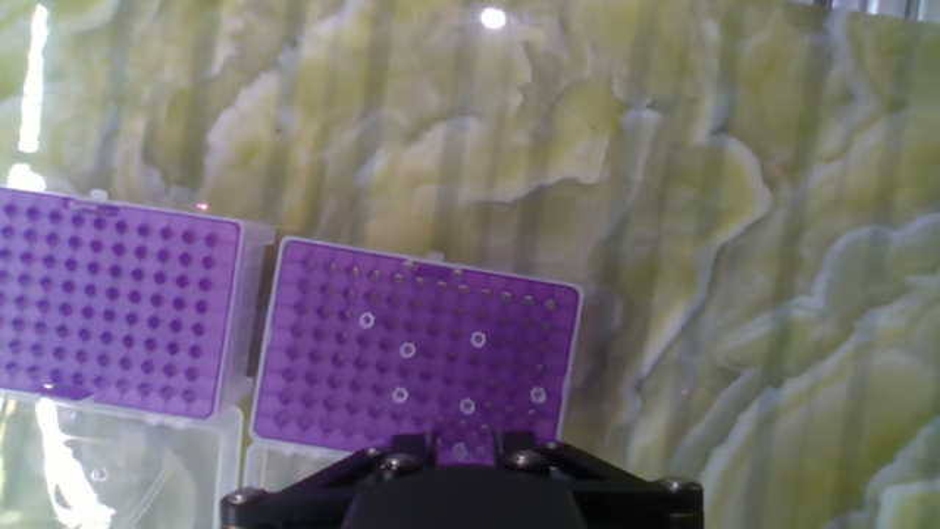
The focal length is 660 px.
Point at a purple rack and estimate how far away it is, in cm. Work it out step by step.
Pixel: (419, 346)
Endpoints: (266, 336), (565, 384)
Size in pixels = √((565 − 266)² + (384 − 336)²) = 303 px
Actual size ≈ 11.9 cm
Distance from the camera = focal length × actual size / size in pixels = 660 × 11.9 / 303 = 25.9 cm
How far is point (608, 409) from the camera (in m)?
0.31
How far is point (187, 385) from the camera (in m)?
0.26
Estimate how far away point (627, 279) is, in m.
0.30
